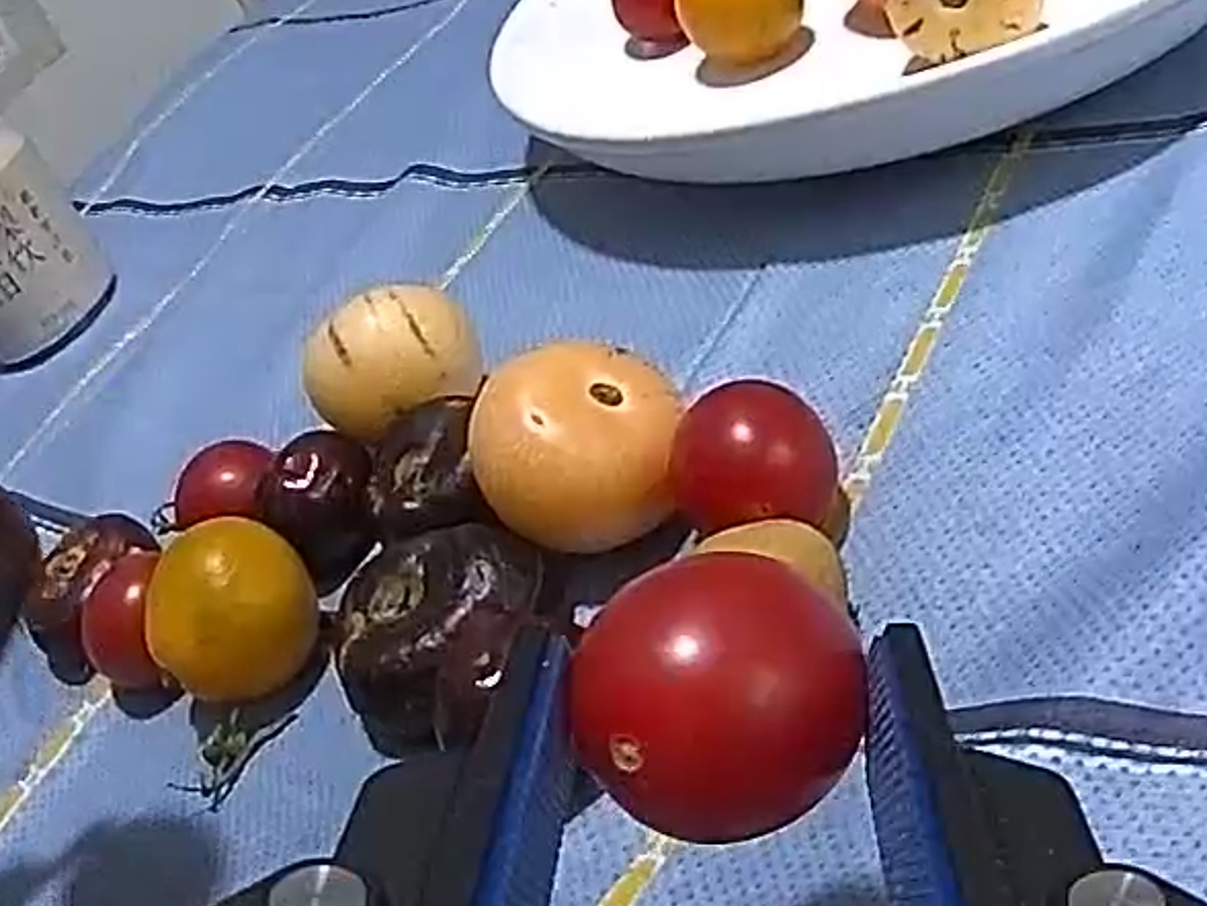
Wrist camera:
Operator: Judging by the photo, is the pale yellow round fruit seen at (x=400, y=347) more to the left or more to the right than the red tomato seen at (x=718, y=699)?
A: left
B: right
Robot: A
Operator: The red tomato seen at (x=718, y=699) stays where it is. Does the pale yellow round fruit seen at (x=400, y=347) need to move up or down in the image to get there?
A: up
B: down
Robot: B
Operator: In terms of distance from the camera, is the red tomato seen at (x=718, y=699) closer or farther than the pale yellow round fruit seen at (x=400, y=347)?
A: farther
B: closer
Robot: B
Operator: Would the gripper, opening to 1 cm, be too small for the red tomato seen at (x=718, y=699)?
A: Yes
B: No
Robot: A
